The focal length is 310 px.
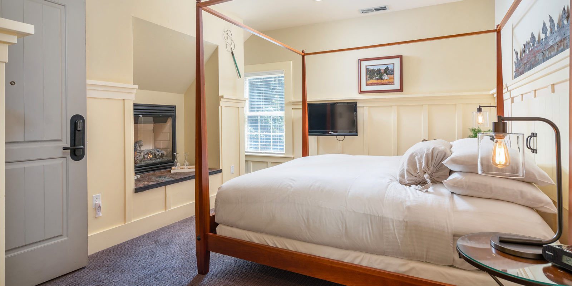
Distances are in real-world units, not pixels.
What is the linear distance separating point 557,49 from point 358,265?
1631 mm

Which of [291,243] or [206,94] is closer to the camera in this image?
[291,243]

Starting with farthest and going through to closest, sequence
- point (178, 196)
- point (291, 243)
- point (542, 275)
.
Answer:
point (178, 196) → point (291, 243) → point (542, 275)

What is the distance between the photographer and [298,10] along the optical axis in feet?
13.7

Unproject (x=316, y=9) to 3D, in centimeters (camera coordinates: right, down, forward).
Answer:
(41, -180, 412)

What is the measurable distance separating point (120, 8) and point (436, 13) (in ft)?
12.2

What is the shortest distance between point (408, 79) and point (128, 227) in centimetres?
374

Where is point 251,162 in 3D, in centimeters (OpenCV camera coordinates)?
(-61, 35, 532)

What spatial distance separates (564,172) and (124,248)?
10.1 feet

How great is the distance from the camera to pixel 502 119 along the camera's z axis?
115 centimetres

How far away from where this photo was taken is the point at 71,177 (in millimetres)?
2160

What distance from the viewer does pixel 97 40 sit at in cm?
250

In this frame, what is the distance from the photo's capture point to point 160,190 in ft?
10.3

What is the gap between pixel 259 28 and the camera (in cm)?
495

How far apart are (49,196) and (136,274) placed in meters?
0.78

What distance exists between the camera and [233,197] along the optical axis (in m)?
1.97

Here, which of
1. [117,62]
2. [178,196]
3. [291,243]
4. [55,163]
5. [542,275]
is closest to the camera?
[542,275]

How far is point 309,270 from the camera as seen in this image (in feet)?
5.55

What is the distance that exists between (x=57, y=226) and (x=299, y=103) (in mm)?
3458

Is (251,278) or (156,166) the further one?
(156,166)

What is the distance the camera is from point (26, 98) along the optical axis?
195cm

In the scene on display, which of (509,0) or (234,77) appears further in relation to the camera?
(234,77)

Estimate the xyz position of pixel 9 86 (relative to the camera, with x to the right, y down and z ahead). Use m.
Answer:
(-1.70, -0.35, 1.88)
